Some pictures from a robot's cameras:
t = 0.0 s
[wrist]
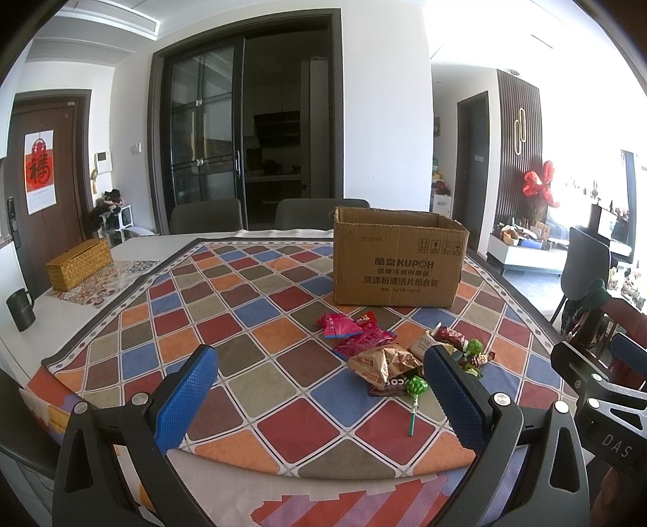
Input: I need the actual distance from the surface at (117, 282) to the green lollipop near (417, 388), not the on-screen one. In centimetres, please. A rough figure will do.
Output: 77
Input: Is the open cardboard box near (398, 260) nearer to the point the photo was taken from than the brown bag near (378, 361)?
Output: no
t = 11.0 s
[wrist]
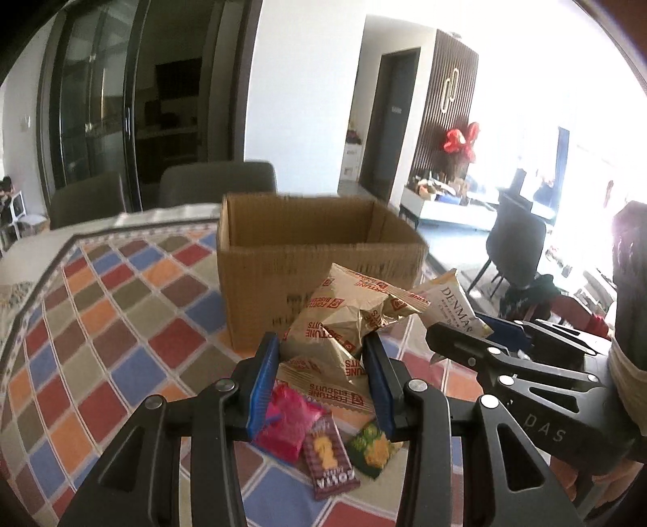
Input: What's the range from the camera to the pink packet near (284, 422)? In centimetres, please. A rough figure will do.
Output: 22
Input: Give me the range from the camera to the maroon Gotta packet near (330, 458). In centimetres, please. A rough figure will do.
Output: 20
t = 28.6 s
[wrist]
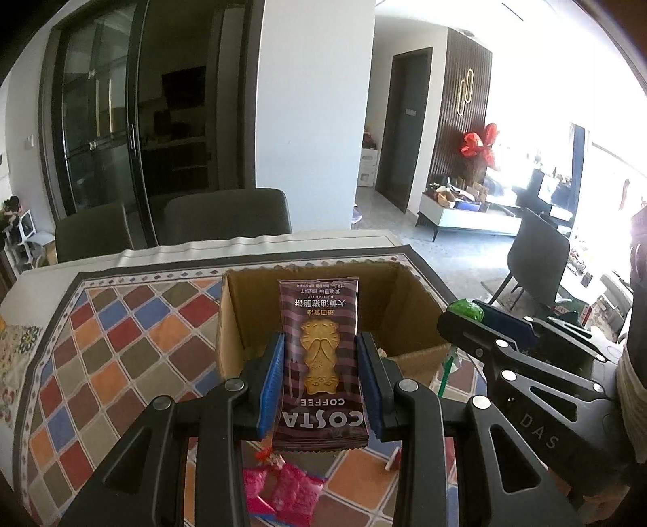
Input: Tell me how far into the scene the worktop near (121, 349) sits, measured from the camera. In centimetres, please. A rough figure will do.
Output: 33
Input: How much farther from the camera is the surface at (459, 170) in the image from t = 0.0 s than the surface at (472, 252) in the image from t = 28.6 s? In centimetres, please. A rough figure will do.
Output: 74
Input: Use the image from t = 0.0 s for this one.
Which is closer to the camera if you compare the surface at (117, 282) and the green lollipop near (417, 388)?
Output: green lollipop near (417, 388)
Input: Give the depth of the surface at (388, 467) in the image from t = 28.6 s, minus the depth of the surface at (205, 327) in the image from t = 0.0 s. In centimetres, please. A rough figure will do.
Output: -16
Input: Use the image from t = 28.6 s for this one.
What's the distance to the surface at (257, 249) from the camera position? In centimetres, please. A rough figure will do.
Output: 61
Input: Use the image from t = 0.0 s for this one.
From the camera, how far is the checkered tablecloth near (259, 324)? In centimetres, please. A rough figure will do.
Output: 40
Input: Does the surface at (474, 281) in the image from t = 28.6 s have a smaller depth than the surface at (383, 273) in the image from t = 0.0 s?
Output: no
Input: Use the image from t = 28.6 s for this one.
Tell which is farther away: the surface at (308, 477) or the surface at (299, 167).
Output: surface at (299, 167)
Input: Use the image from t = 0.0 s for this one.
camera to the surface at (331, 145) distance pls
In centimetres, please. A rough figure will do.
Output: 148
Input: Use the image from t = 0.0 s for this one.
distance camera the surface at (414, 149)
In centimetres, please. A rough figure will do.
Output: 140
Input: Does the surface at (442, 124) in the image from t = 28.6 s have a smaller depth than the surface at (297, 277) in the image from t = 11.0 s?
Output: no
